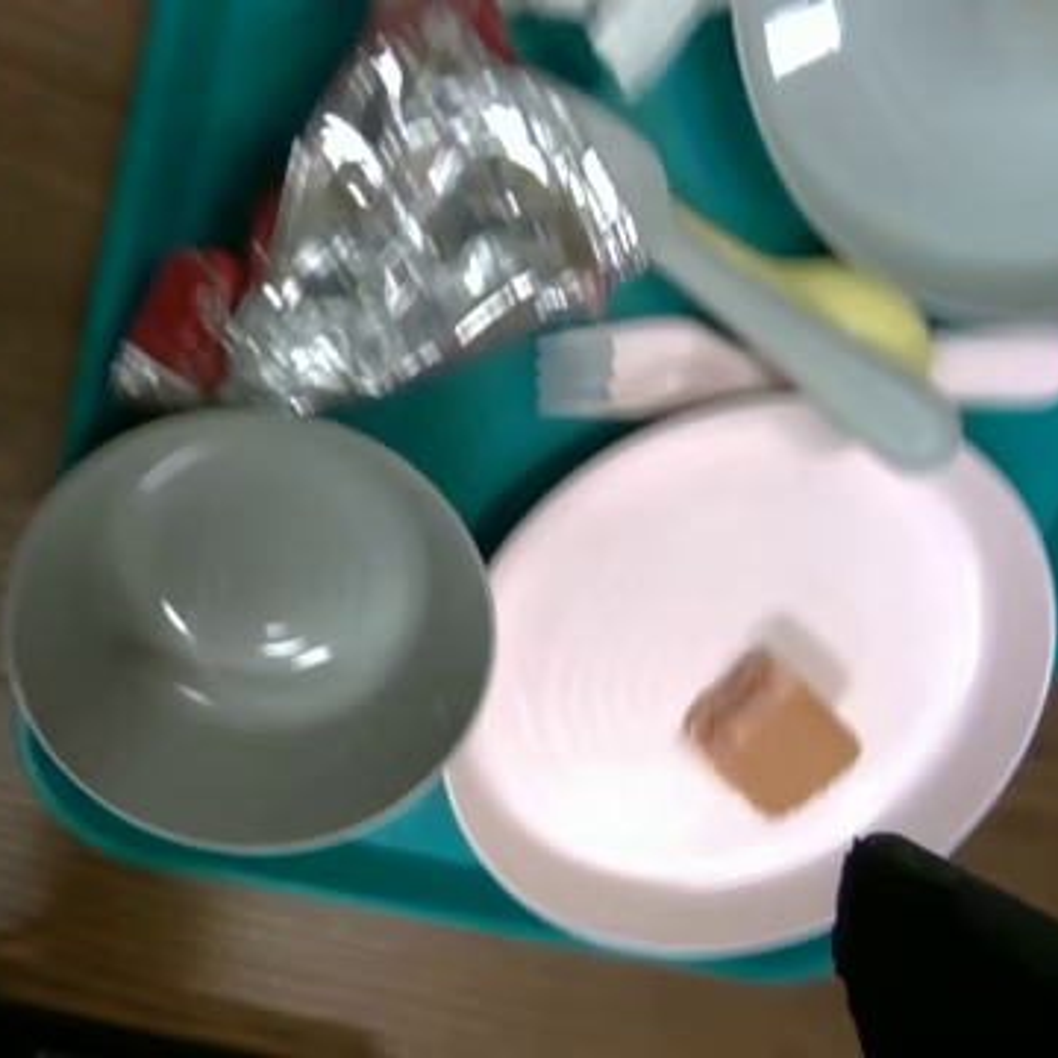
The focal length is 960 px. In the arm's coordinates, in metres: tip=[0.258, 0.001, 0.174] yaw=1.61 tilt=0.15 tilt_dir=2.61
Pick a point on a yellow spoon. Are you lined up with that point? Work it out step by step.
Yellow spoon: pixel (850, 295)
Spot straight below the gripper: (334, 457)
Gap right in the picture ≈ 0.133 m
Gap up in the picture ≈ 0.042 m
Picture right, in the arm's axes = (cos(yaw), sin(yaw)) = (cos(1.61), sin(1.61)) = (-0.039, 0.999)
Picture up, in the arm's axes = (-sin(yaw), cos(yaw)) = (-0.999, -0.039)
Move = gap right * picture right + gap up * picture up = 0.133 * (-0.039, 0.999) + 0.042 * (-0.999, -0.039) = (-0.047, 0.131) m
Goal = tip + move = (0.258, 0.001) + (-0.047, 0.131) = (0.211, 0.132) m
Distance to move = sqrt((-0.047)^2 + 0.131^2) = 0.139 m
Lined up (within 0.02 m)? 0.139 >= 0.02, so no
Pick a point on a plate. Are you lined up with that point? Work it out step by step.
Plate: pixel (733, 539)
Spot straight below the gripper: (334, 457)
Gap right in the picture ≈ 0.118 m
Gap up in the picture ≈ -0.030 m
Picture right, in the arm's axes = (cos(yaw), sin(yaw)) = (cos(1.61), sin(1.61)) = (-0.039, 0.999)
Picture up, in the arm's axes = (-sin(yaw), cos(yaw)) = (-0.999, -0.039)
Move = gap right * picture right + gap up * picture up = 0.118 * (-0.039, 0.999) + (-0.030) * (-0.999, -0.039) = (0.025, 0.119) m
Goal = tip + move = (0.258, 0.001) + (0.025, 0.119) = (0.283, 0.120) m
Distance to move = sqrt(0.025^2 + 0.119^2) = 0.122 m
Lined up (within 0.02 m)? 0.122 >= 0.02, so no
